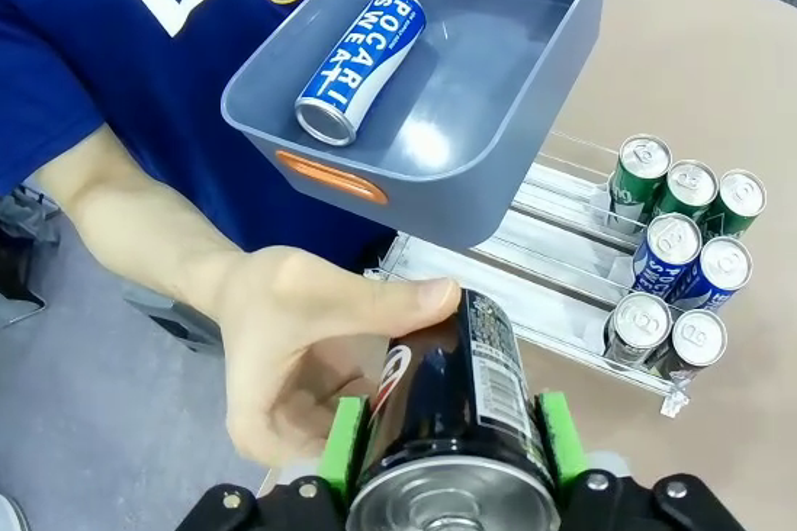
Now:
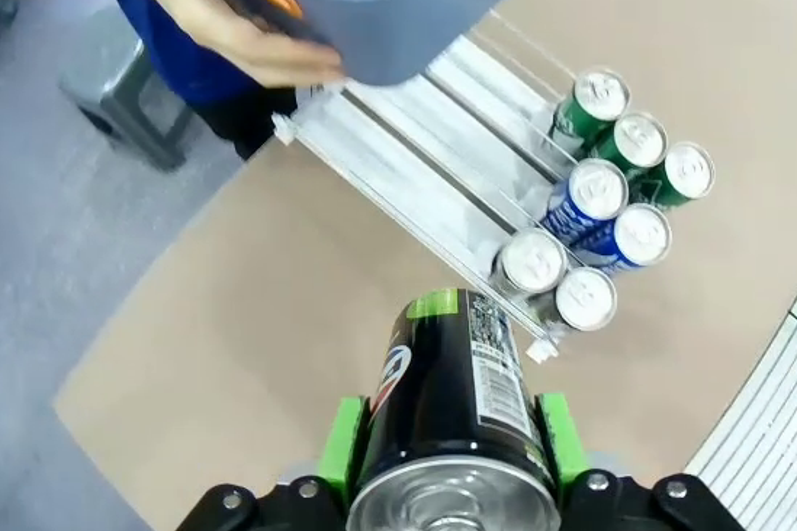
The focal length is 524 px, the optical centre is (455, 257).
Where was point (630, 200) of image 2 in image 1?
[704, 239]
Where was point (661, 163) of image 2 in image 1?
[717, 196]
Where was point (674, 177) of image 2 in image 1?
[733, 205]
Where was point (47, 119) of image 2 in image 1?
[120, 335]
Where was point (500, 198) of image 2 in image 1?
[589, 280]
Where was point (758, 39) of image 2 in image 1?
[753, 56]
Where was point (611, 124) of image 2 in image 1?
[663, 179]
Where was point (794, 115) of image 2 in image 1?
out of view
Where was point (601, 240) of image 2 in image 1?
[692, 282]
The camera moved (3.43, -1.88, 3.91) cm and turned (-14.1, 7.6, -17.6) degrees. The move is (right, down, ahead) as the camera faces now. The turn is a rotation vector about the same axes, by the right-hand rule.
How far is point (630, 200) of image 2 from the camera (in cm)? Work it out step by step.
In image 1: (704, 239)
Lens distortion: too large to triangulate
Depth ≈ 49.2 cm
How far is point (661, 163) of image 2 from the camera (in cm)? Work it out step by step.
In image 1: (717, 196)
Lens distortion: too large to triangulate
Depth ≈ 43.4 cm
